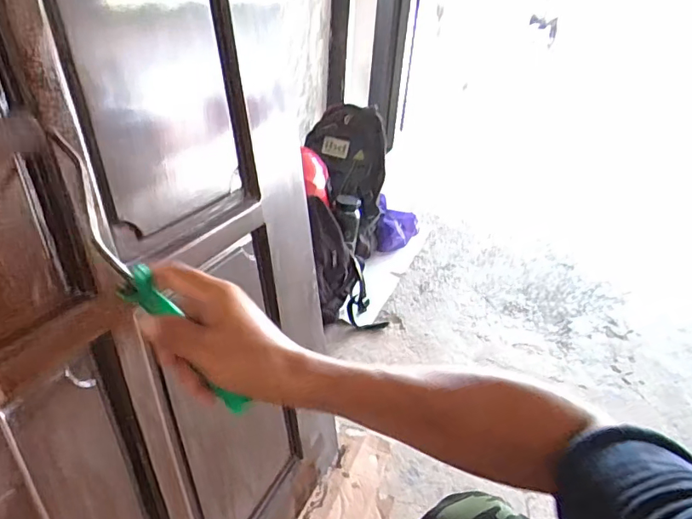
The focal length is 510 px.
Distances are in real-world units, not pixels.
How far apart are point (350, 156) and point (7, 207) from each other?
4.591 ft

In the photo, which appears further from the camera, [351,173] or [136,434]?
[351,173]

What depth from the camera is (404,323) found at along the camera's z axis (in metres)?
1.473

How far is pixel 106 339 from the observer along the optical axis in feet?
1.541

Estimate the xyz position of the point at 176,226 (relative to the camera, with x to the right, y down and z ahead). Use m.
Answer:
(-0.189, -0.037, 0.566)

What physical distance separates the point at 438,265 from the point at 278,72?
900 mm

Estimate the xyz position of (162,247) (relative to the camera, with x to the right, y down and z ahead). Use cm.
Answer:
(-19.9, -1.3, 54.9)

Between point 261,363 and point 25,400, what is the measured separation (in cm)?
20.6

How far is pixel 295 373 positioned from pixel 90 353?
21.9cm

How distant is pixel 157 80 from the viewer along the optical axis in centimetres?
51.6

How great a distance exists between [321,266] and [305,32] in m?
0.969

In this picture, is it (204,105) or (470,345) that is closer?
(204,105)

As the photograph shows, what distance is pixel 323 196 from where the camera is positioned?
4.826 feet

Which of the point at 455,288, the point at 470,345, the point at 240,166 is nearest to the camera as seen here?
the point at 240,166

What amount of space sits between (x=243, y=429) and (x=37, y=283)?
388 millimetres

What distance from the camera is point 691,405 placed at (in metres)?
1.272

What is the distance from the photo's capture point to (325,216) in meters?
1.201

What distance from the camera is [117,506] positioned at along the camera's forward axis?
51.0cm

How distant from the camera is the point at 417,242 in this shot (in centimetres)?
198.4

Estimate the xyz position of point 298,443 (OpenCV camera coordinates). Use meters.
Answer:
(-0.081, 0.315, 0.866)

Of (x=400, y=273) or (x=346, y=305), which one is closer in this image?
(x=346, y=305)

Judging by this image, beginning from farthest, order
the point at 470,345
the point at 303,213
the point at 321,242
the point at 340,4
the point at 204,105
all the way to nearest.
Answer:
the point at 340,4
the point at 470,345
the point at 321,242
the point at 303,213
the point at 204,105

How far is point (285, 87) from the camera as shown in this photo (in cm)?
183.6
